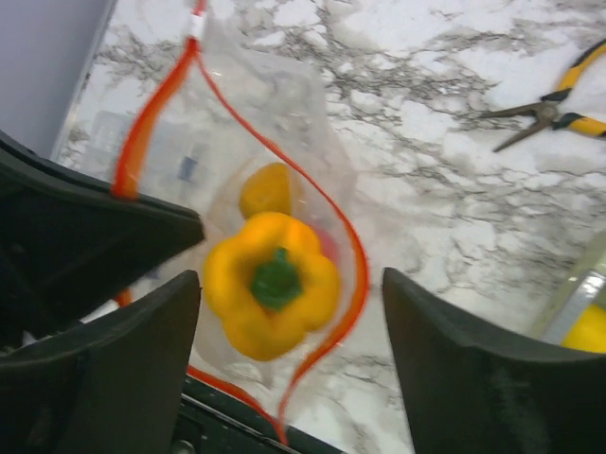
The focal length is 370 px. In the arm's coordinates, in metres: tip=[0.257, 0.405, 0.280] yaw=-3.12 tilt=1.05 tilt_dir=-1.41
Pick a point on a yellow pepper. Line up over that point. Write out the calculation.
Yellow pepper: at (270, 284)
Going straight down, the gripper lands at: (312, 280)
Gap right in the image ≈ -0.021 m
Gap up in the image ≈ -0.002 m
Image right, in the arm's axes = (cos(yaw), sin(yaw)) = (cos(-3.12), sin(-3.12)) = (-1.000, -0.022)
Image up, in the arm's axes = (-sin(yaw), cos(yaw)) = (0.022, -1.000)
Move = gap right × image right + gap up × image up = -0.021 × (-1.000, -0.022) + (-0.002) × (0.022, -1.000) = (0.021, 0.002) m
New position = tip + move = (0.257, 0.405) + (0.021, 0.002) = (0.278, 0.407) m
Length of the move = √(0.021² + 0.002²) = 0.021 m
Lined up before the move (within 0.02 m)? 0.021 ≥ 0.02, so no
